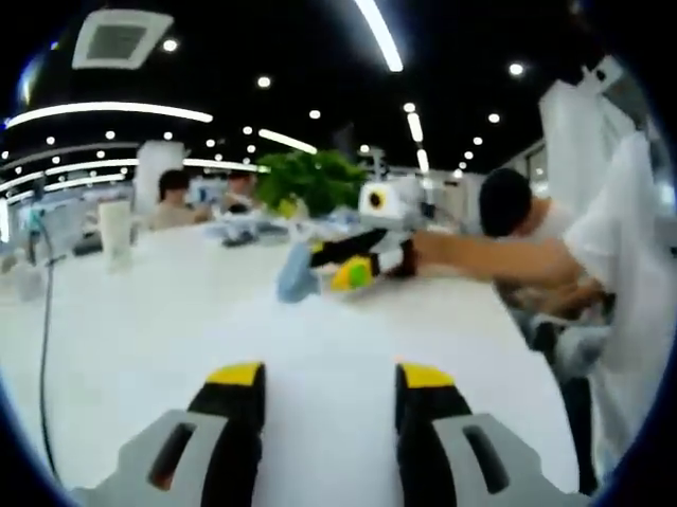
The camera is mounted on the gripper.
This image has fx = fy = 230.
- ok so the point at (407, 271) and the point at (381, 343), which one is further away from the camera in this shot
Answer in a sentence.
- I'd go with the point at (407, 271).
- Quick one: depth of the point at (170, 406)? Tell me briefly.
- Maybe 79 millimetres.
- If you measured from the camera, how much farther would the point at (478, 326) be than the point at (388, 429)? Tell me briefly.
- 101 millimetres farther.
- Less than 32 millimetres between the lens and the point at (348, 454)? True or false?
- False.
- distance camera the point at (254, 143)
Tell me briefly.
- Depth: 5031 millimetres.
